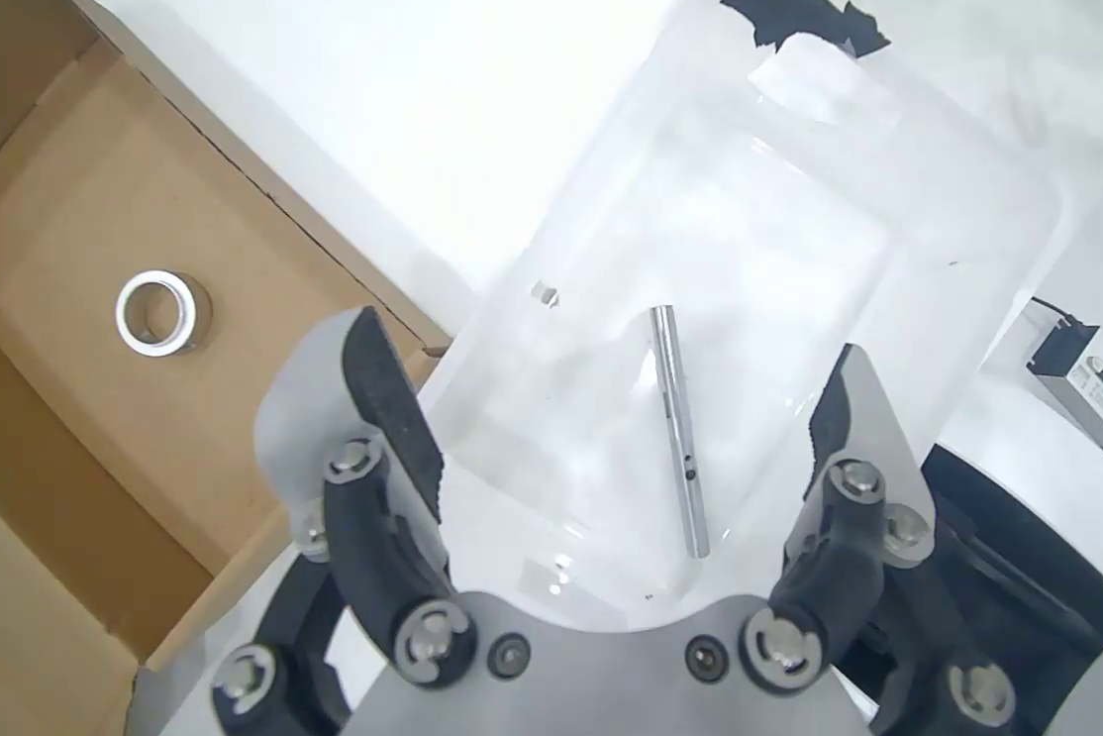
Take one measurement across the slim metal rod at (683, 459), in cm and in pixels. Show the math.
True size ~ 15.8 cm
Endpoints: (659, 306), (699, 557)
Size in pixels = sqrt((699 - 659)**2 + (557 - 306)**2) = 254 px
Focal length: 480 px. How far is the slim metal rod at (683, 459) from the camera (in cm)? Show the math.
Depth = focal length * true size / size in pixels = 480 * 15.8 / 254 = 29.9 cm
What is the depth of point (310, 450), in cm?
8.8
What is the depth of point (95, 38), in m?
0.280
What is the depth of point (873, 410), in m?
0.100
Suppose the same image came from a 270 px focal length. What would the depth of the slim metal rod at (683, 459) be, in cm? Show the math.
Depth = focal length * true size / size in pixels = 270 * 15.8 / 254 = 16.8 cm
